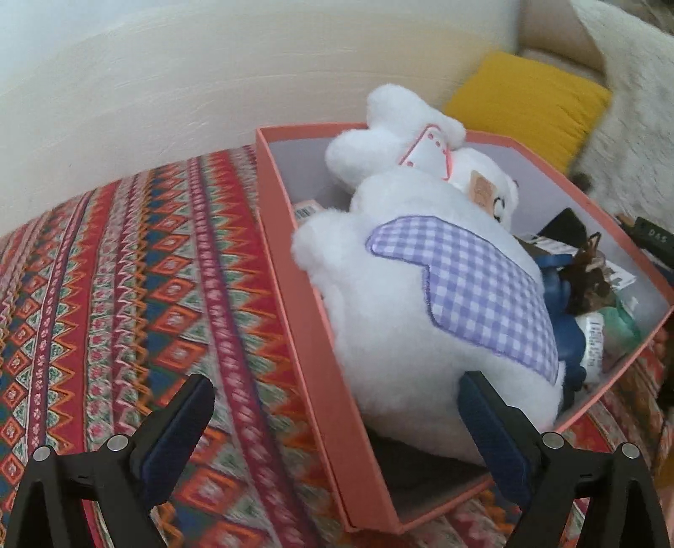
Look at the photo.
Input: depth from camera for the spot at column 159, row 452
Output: 0.053 m
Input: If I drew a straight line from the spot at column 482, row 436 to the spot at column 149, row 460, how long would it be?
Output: 0.107 m
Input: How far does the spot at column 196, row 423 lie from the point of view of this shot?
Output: 0.079 m
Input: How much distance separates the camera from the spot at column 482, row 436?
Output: 0.068 m
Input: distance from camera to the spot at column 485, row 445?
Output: 0.064 m
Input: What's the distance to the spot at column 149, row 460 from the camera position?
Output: 0.048 m
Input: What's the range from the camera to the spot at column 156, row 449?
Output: 0.052 m
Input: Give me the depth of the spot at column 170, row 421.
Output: 0.065 m
